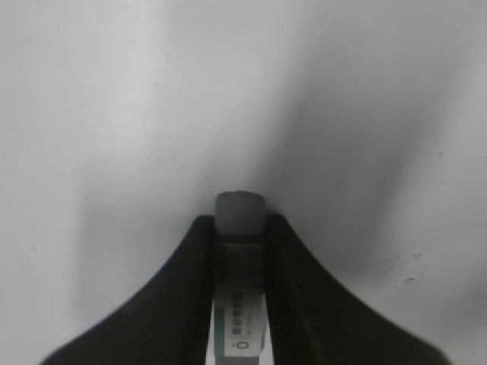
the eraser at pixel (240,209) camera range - 10.9 cm.
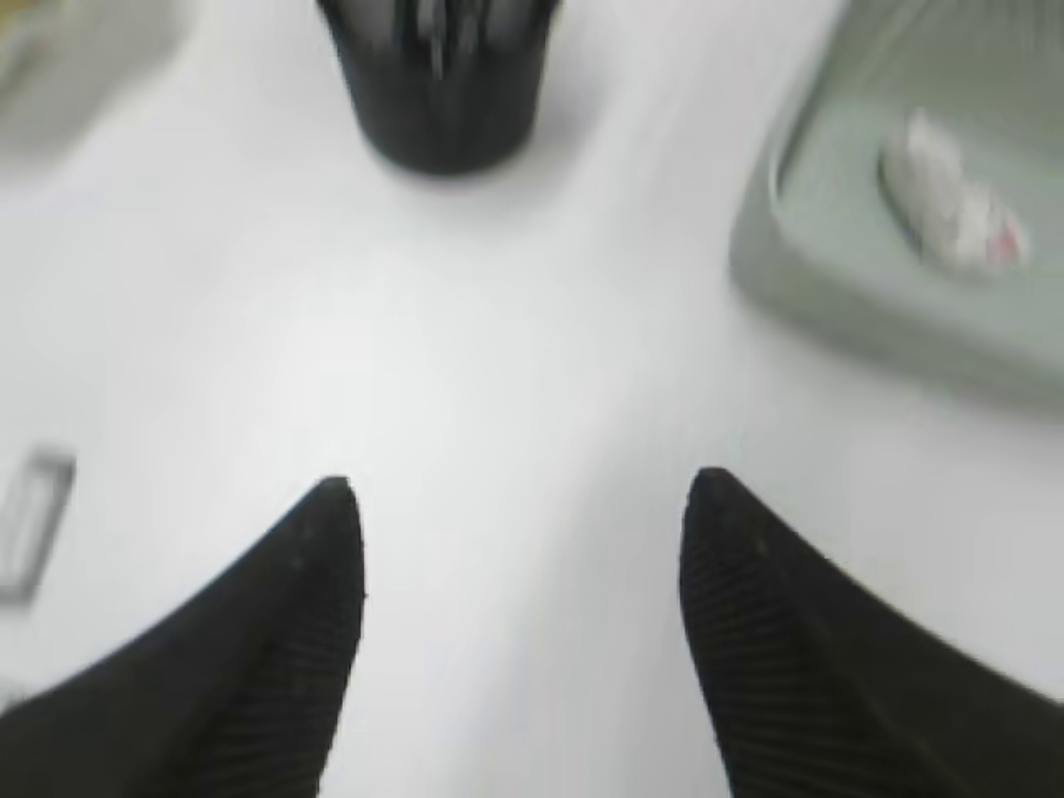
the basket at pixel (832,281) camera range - 25.9 cm.
